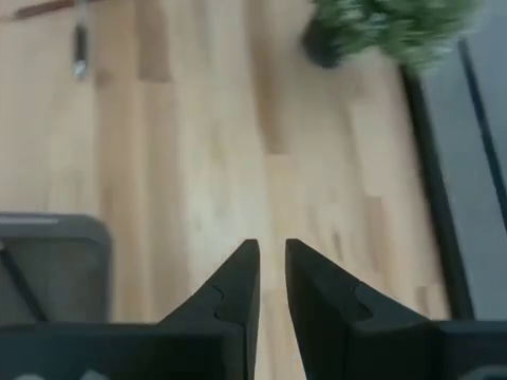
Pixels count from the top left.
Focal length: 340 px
To grab the potted plant at column 412, row 27, do I steer left or right?
=> Right.
Based on the wrist camera, what up or down move of the end effector aligns it with the potted plant at column 412, row 27?
=> 9 cm up.
How far forward is the potted plant at column 412, row 27, measured from the fingertips along where the gripper points?
=> 24 cm.
